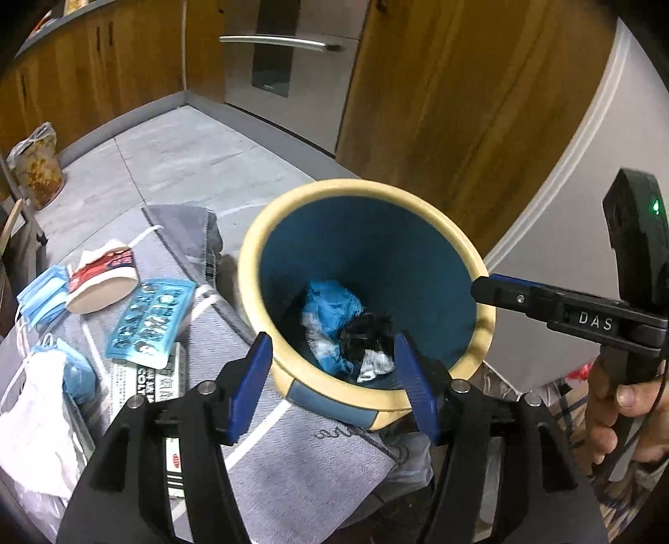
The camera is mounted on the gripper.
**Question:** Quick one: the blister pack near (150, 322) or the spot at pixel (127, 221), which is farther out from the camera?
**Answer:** The spot at pixel (127, 221)

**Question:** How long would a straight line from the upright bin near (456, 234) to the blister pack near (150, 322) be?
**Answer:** 33.2 centimeters

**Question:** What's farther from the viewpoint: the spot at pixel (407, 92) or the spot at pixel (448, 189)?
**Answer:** The spot at pixel (448, 189)

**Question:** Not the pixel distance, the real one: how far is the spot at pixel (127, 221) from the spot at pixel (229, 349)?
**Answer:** 22.5 centimeters

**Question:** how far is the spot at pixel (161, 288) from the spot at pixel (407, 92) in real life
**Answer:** 50.1 centimeters

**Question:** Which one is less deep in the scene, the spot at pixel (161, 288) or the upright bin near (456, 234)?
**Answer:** The spot at pixel (161, 288)

